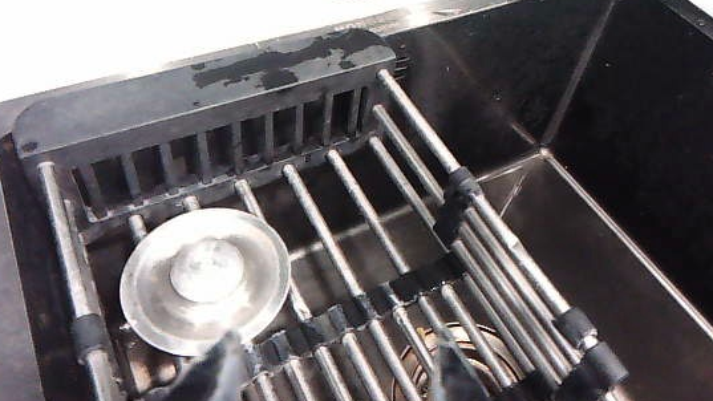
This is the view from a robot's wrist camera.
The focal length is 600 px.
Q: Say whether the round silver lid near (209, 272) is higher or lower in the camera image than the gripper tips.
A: Higher
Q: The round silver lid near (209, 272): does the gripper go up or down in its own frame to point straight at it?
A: down
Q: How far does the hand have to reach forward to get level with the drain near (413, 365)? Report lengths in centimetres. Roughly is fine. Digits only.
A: 16
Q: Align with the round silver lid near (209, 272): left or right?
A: left
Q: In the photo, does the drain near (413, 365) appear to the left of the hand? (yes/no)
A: No
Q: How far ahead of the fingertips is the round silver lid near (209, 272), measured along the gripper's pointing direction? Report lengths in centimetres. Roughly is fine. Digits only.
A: 17
